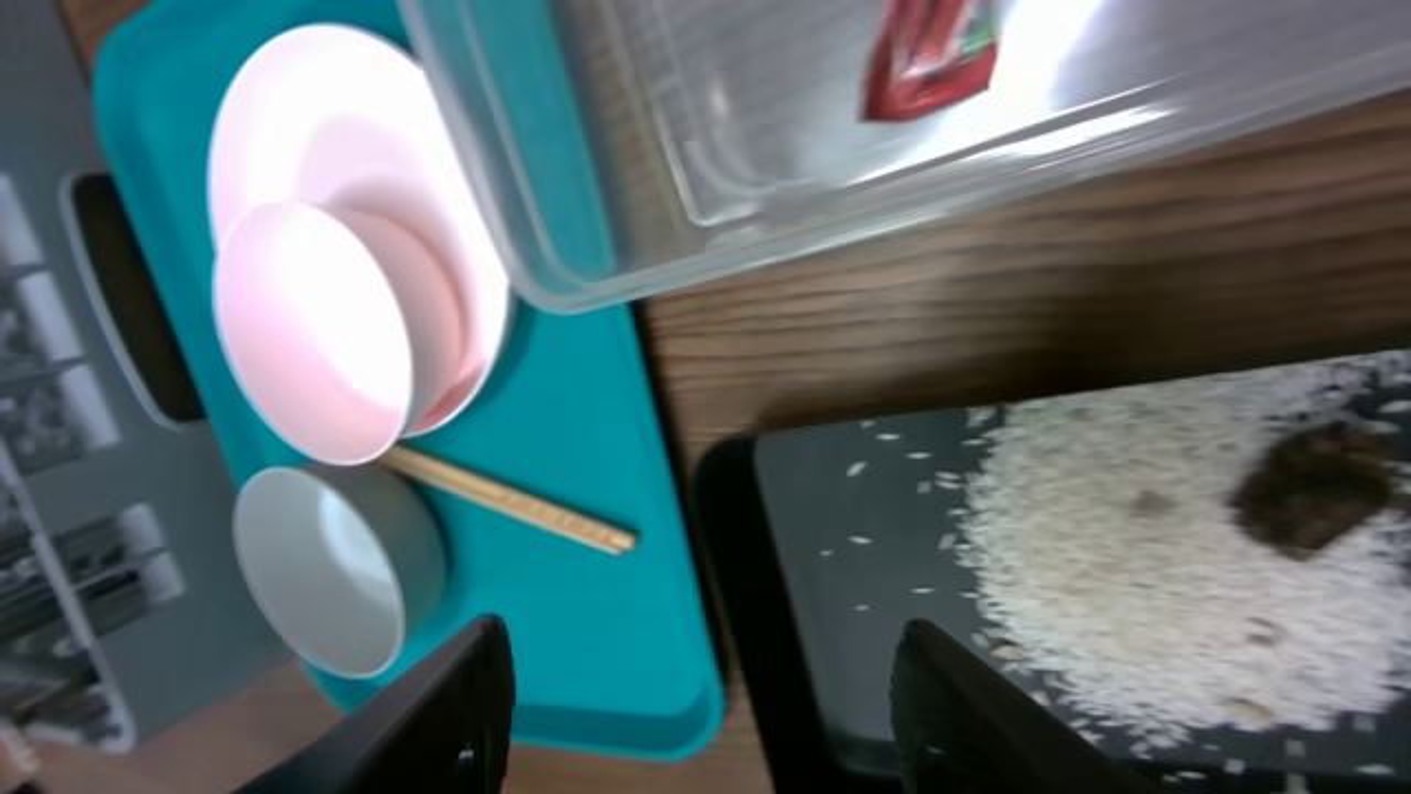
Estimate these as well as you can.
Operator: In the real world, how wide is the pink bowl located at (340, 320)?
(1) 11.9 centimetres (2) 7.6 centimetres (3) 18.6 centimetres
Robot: (1)
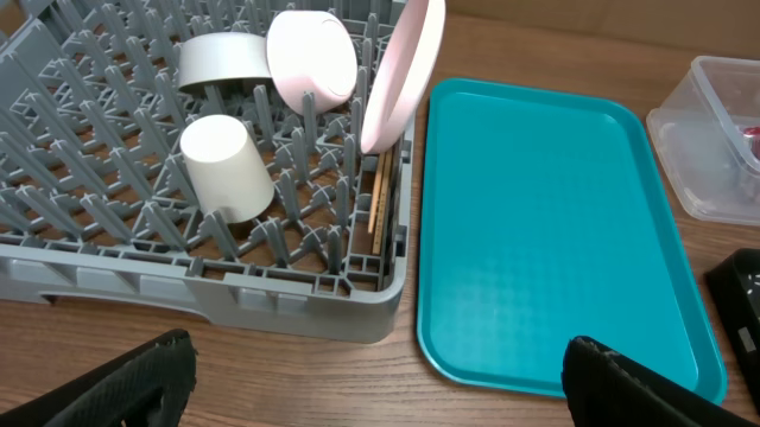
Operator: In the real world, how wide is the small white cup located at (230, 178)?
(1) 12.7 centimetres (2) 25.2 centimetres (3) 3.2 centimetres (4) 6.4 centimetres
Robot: (4)
